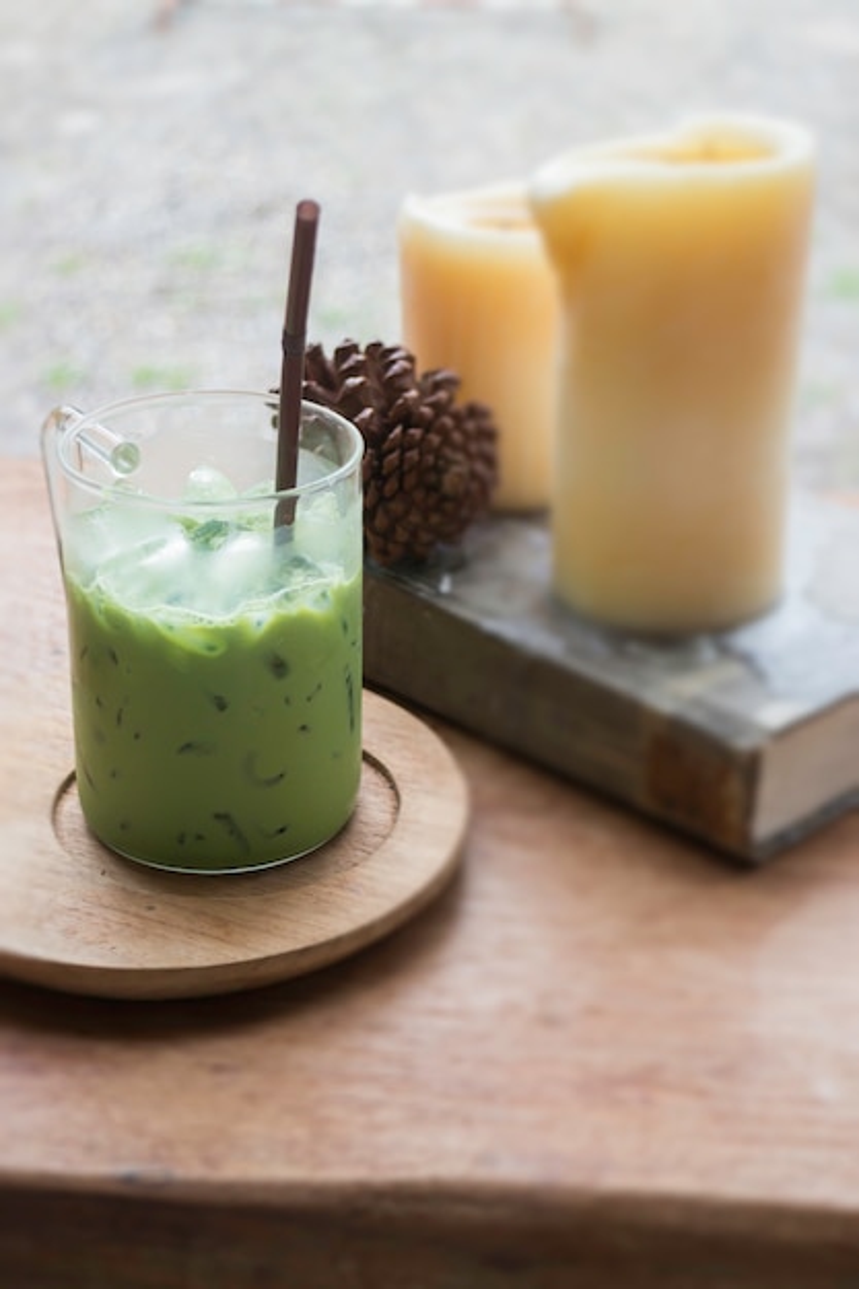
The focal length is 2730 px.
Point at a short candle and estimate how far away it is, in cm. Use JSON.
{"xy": [485, 320], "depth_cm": 82.8}
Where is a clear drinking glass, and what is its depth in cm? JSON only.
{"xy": [211, 626], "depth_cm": 68.9}
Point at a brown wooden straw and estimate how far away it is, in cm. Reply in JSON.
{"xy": [295, 357], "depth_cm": 68.4}
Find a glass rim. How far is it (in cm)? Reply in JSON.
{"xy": [180, 400], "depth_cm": 74.8}
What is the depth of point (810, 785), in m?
0.743
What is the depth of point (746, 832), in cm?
73.6
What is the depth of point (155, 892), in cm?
70.9
